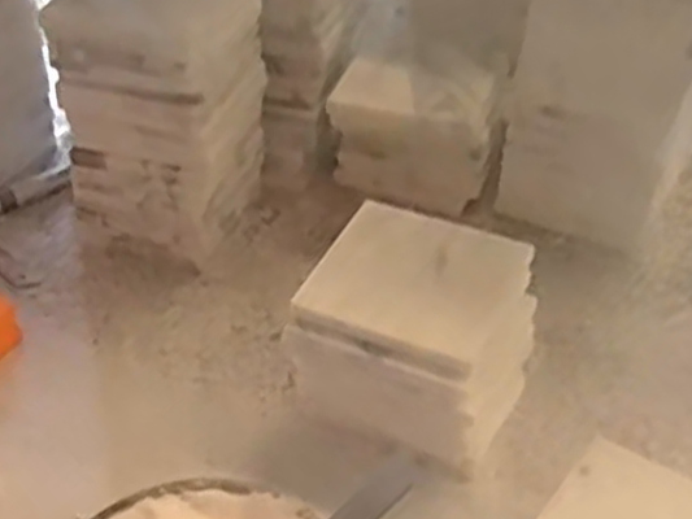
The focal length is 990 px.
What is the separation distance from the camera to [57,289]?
2.236ft

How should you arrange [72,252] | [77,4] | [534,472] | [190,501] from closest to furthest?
[190,501] → [534,472] → [77,4] → [72,252]

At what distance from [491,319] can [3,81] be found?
17.19 inches

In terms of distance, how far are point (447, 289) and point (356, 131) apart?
0.200 m

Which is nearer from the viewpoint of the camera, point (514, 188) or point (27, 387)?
point (27, 387)

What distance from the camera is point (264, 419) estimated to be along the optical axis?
58.8cm

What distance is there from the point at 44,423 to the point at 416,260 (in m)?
0.234

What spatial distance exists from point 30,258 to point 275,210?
0.606 feet

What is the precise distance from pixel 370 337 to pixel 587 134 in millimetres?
237

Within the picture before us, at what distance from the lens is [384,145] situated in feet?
2.335

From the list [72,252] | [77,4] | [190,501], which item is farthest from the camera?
[72,252]

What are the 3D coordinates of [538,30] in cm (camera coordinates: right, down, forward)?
(11.4, -13.7, 62.7)

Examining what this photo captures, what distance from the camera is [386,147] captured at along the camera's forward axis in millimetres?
712

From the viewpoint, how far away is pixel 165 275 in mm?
677

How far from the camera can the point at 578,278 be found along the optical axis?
685mm

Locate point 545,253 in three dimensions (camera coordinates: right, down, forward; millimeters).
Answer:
(135, -3, 705)

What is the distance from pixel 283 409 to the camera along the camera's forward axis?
0.596m

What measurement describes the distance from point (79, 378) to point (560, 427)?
28.7 cm

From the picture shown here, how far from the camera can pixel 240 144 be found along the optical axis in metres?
0.690

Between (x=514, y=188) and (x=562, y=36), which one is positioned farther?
(x=514, y=188)

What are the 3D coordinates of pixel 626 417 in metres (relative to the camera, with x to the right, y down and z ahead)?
(0.160, 0.091, 0.590)

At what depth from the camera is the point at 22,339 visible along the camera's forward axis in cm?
62.3

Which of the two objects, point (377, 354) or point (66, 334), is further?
point (66, 334)
